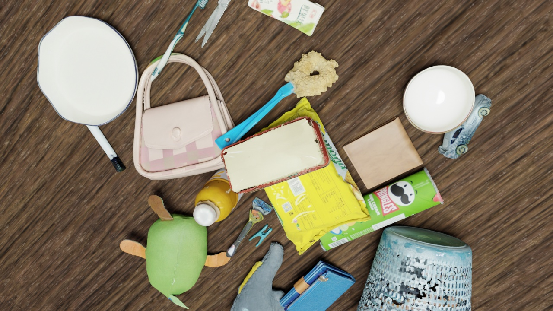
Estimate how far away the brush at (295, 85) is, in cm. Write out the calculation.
Opposite edges: (221, 149), (320, 53)
True size across the line of sight ~ 24.2 cm
Size in pixels = sqrt((320 - 221)**2 + (149 - 53)**2) = 138 px
Focal length ~ 400 px
Depth = focal length * true size / size in pixels = 400 * 24.2 / 138 = 70.1 cm
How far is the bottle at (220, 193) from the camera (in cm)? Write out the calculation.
Opposite edges: (228, 182), (194, 220)
True size across the line of sight ~ 9.3 cm
Size in pixels = sqrt((228 - 194)**2 + (220 - 182)**2) = 51 px
Depth = focal length * true size / size in pixels = 400 * 9.3 / 51 = 72.9 cm
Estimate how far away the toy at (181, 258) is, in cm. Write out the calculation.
Opposite edges: (148, 196), (226, 263)
True size across the line of sight ~ 21.2 cm
Size in pixels = sqrt((226 - 148)**2 + (263 - 196)**2) = 103 px
Depth = focal length * true size / size in pixels = 400 * 21.2 / 103 = 82.3 cm
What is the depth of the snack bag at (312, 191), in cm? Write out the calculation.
Opposite edges: (301, 98), (366, 219)
True size across the line of sight ~ 25.0 cm
Size in pixels = sqrt((366 - 301)**2 + (219 - 98)**2) = 137 px
Depth = focal length * true size / size in pixels = 400 * 25.0 / 137 = 73.0 cm
